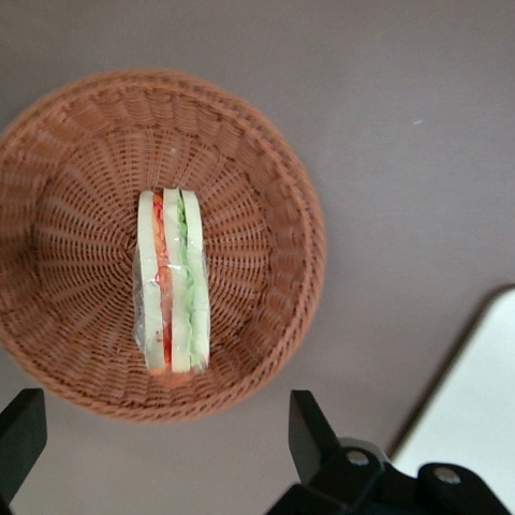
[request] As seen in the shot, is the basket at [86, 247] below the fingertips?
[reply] No
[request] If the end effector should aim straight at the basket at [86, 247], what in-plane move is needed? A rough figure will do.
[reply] 91 millimeters to the left / 30 millimeters up
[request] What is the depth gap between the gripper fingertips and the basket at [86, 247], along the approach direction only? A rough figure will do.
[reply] About 225 millimeters
